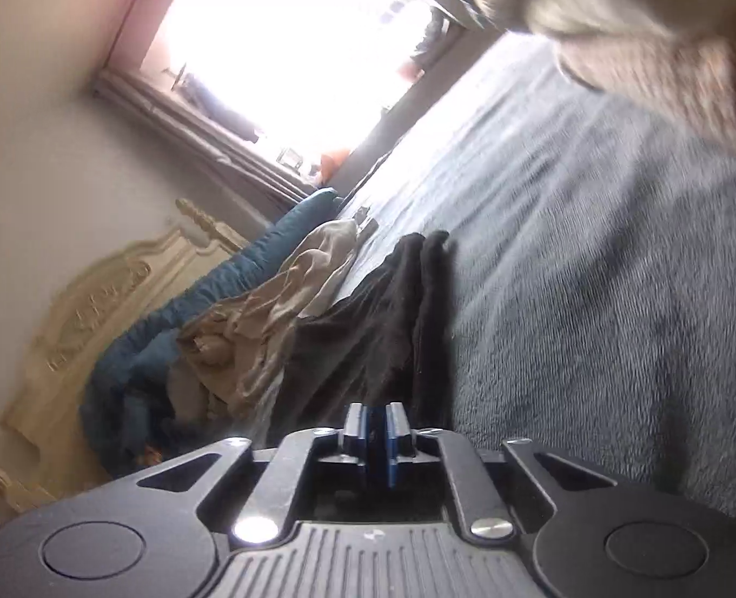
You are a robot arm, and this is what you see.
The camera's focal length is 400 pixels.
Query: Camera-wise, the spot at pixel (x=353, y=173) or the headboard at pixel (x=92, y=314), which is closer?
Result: The headboard at pixel (x=92, y=314)
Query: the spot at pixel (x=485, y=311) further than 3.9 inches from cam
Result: Yes
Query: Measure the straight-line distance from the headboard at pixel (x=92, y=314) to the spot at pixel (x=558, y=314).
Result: Approx. 183.4 centimeters
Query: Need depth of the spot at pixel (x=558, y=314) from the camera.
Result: Approx. 17.6 centimeters
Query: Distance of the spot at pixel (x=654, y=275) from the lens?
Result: Approx. 13.9 centimeters
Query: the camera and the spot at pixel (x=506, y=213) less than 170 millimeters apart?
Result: No
